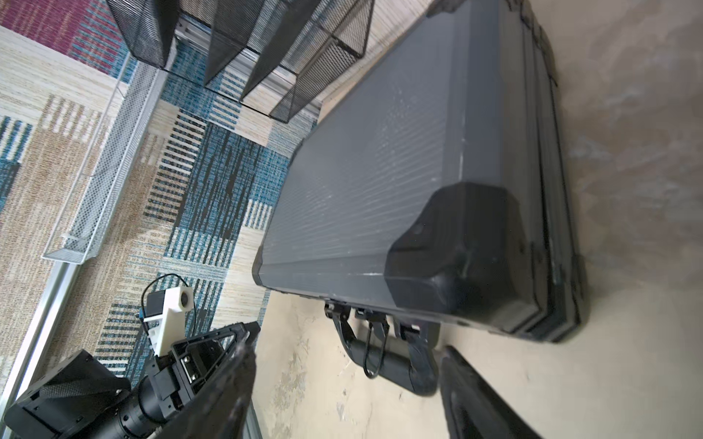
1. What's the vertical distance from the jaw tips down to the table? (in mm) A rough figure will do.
I'd estimate 148 millimeters.
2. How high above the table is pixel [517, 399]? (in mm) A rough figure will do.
Its height is 0 millimeters.
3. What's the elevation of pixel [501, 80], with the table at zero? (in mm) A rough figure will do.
It's 111 millimeters up.
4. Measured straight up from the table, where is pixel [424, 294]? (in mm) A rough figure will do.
Its height is 128 millimeters.
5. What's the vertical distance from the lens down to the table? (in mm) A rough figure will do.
The camera is at 211 millimeters.
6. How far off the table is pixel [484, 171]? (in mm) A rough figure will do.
It's 121 millimeters up.
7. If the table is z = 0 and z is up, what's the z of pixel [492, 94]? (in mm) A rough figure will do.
Its height is 114 millimeters.
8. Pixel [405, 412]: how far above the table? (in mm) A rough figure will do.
Its height is 0 millimeters.
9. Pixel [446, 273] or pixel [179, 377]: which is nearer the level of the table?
Pixel [446, 273] is lower.
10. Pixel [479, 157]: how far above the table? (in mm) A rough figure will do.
It's 121 millimeters up.
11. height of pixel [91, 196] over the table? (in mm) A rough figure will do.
It's 381 millimeters up.
